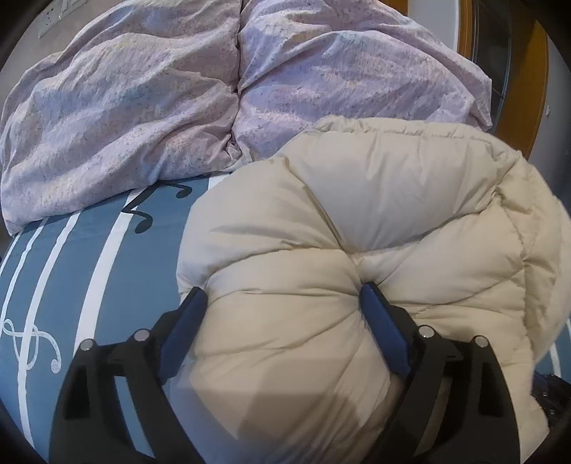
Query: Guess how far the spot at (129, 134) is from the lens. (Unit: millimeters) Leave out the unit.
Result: 226
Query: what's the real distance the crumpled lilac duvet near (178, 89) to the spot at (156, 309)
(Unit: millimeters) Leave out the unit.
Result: 265
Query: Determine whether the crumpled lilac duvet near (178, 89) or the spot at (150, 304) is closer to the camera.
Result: spot at (150, 304)
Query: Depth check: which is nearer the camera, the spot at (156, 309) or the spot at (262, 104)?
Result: spot at (156, 309)
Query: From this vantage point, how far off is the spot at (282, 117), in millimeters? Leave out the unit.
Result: 264
